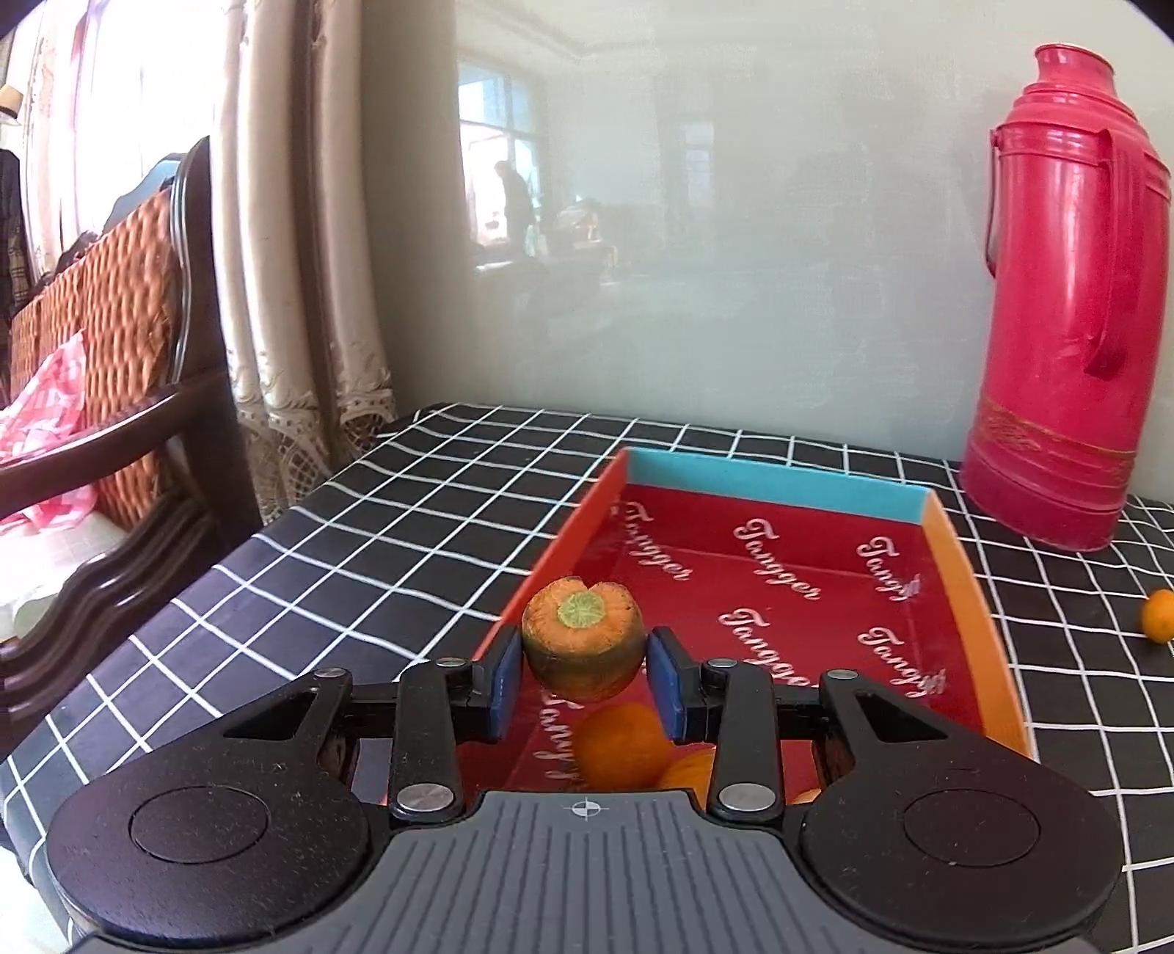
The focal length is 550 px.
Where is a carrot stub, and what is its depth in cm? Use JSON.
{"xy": [584, 637], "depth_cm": 13.0}
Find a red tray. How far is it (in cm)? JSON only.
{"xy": [962, 588], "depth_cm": 17.6}
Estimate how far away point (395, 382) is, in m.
0.589
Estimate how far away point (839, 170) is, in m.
0.344
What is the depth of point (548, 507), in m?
0.344
